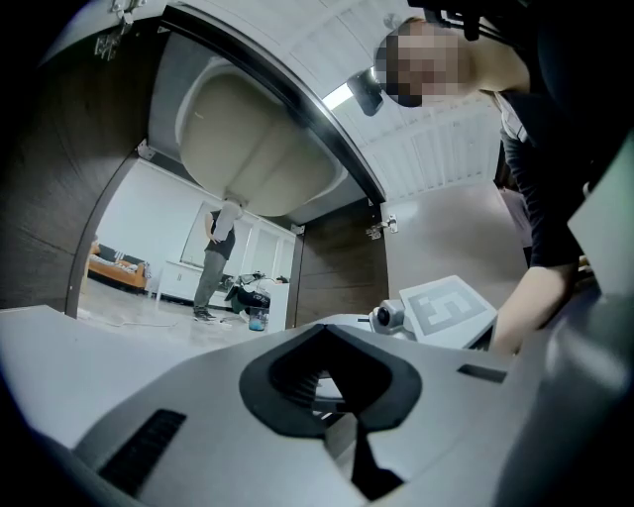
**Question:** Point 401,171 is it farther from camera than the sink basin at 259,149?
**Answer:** yes

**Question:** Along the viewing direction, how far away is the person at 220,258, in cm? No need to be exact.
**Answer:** 168

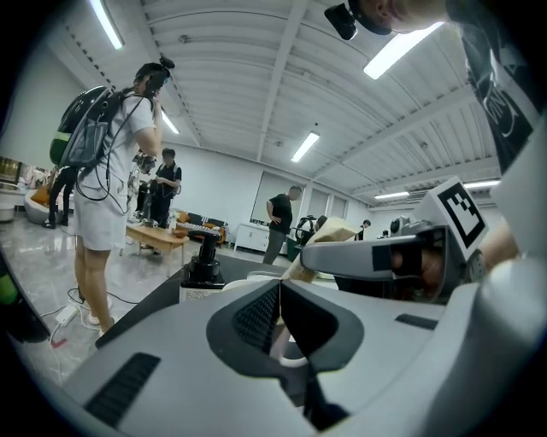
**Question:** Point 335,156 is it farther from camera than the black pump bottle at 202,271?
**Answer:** yes

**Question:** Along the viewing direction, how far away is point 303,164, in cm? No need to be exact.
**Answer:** 365

